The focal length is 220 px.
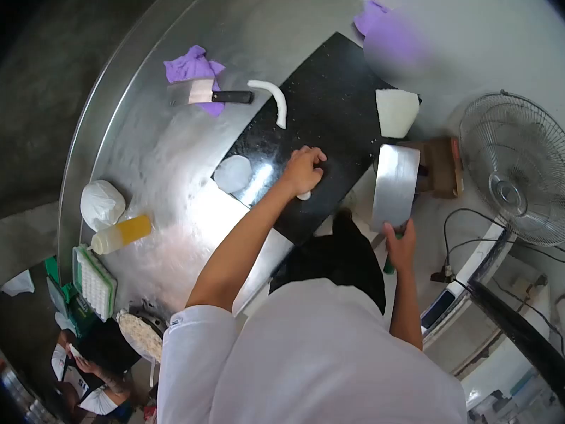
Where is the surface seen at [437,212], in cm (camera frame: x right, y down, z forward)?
(73.1, -0.4, 84.0)

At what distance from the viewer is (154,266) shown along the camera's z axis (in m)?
0.68

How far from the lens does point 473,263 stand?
540mm

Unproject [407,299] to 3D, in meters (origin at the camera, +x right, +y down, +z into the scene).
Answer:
(0.277, 0.195, 0.398)

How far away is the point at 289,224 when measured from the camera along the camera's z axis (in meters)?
0.56

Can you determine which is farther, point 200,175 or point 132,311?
point 132,311

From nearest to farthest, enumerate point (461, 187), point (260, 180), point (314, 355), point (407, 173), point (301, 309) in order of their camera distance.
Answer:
point (314, 355) < point (301, 309) < point (407, 173) < point (260, 180) < point (461, 187)

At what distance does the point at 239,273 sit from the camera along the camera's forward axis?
1.080ft

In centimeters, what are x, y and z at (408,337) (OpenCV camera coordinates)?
(27.6, 27.9, 36.5)

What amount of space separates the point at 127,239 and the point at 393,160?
2.833 feet

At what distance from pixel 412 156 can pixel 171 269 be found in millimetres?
784

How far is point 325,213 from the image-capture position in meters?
0.55

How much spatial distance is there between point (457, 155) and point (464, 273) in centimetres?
51.3

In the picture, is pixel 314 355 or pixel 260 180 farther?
pixel 260 180

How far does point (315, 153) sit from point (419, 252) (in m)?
0.79

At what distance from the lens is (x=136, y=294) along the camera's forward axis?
28.22 inches

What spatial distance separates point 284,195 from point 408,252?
0.30 m

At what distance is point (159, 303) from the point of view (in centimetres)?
71.0

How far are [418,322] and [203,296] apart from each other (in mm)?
454

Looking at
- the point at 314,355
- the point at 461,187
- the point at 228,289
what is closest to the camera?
the point at 314,355

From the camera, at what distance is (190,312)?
24.0 cm

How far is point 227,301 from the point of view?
0.31 meters

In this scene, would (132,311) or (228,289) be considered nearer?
(228,289)
